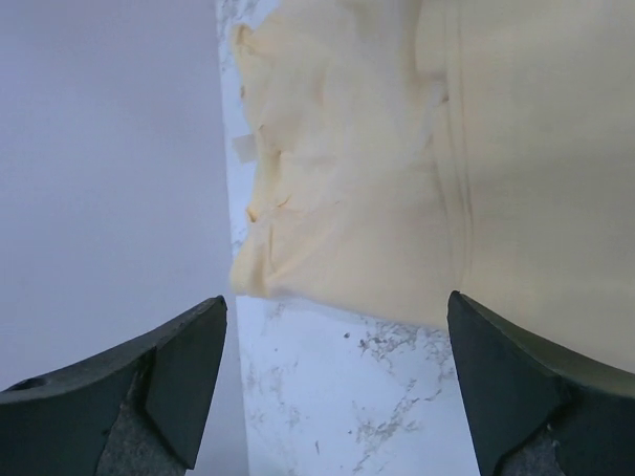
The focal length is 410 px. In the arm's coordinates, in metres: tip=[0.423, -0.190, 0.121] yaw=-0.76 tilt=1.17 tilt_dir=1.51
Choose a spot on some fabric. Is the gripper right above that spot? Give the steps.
Fabric: at (516, 193)
Going straight down, the gripper lands at: (509, 278)
Offset right in the picture ≈ 0.002 m
Offset up in the picture ≈ 0.042 m
Picture right, in the arm's axes = (cos(yaw), sin(yaw)) = (cos(-0.76), sin(-0.76)) = (0.725, -0.689)
Picture up, in the arm's axes = (-sin(yaw), cos(yaw)) = (0.689, 0.725)
Move = offset right × picture right + offset up × picture up = 0.002 × (0.725, -0.689) + 0.042 × (0.689, 0.725) = (0.030, 0.029) m
New position = tip + move = (0.423, -0.190) + (0.030, 0.029) = (0.453, -0.161) m
Distance to move = √(0.030² + 0.029²) = 0.042 m
Lined up (within 0.02 m)? 0.042 ≥ 0.02, so no
